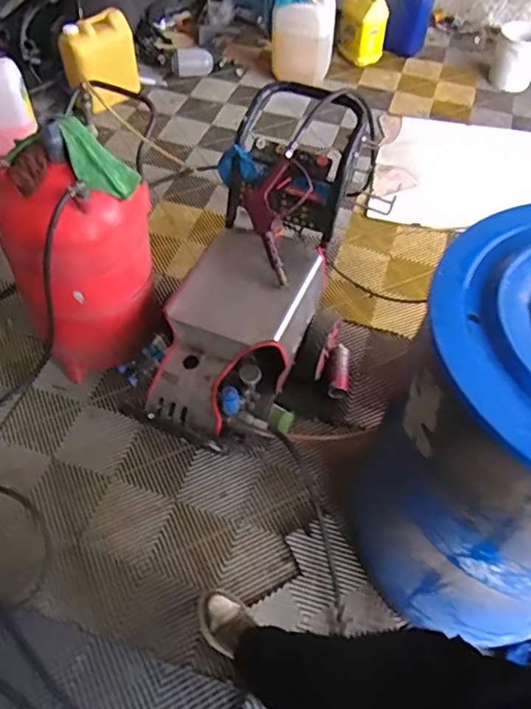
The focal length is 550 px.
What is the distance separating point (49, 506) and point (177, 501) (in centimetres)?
35.9

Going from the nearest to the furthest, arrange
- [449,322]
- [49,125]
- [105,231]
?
1. [449,322]
2. [49,125]
3. [105,231]

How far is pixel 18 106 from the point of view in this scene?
2425mm

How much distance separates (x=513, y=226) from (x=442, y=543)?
0.568 m

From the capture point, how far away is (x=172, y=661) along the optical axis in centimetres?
134.8

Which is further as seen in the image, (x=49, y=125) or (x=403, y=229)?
(x=403, y=229)

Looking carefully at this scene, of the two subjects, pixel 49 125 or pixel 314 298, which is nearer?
pixel 49 125

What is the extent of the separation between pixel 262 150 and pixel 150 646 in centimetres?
135.1

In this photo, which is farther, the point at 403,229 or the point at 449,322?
the point at 403,229

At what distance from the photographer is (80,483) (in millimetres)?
1619

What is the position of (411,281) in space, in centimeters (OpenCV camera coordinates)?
(60.9, -30.5, 226.9)

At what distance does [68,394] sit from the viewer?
1812 mm

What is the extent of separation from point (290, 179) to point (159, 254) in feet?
2.809

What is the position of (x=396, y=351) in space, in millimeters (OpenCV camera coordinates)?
(470, -12, 1960)

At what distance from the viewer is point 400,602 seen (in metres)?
1.316

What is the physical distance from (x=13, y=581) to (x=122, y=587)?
0.948ft

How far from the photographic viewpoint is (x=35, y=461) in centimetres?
166.0

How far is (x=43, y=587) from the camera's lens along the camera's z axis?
4.745 feet

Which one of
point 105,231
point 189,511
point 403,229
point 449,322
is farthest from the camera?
point 403,229

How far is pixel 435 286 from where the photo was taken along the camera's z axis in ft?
2.755

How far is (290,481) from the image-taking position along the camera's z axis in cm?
164.2

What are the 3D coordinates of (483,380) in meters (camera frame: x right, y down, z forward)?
(0.297, 0.036, 0.744)

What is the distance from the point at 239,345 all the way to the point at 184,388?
18.7 cm
